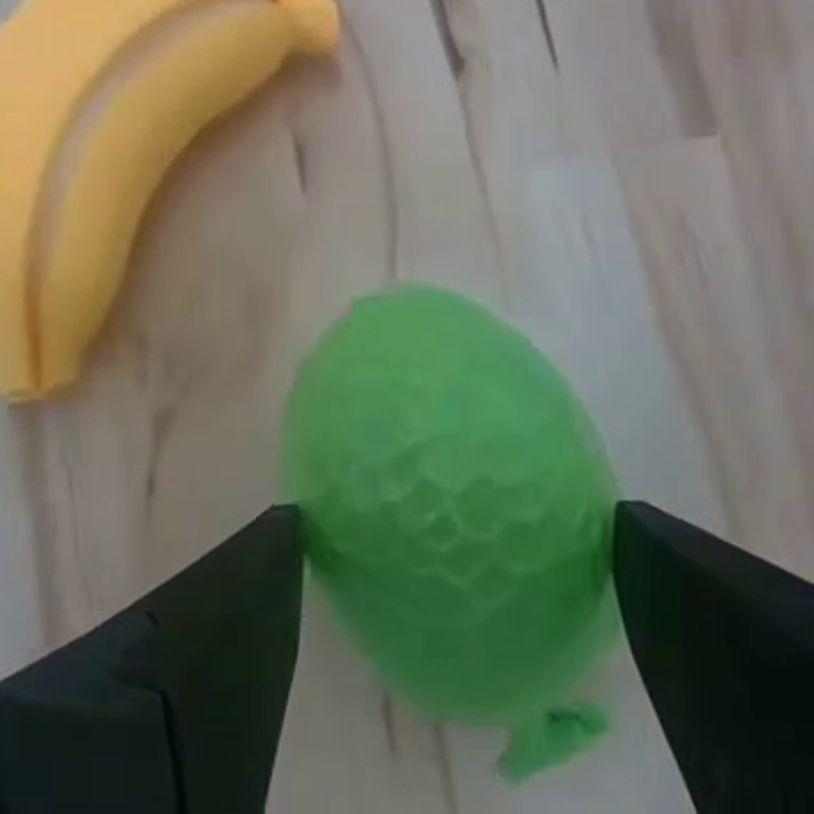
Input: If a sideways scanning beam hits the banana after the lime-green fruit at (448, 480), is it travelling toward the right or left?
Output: left
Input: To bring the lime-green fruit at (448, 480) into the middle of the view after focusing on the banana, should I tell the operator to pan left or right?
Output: right
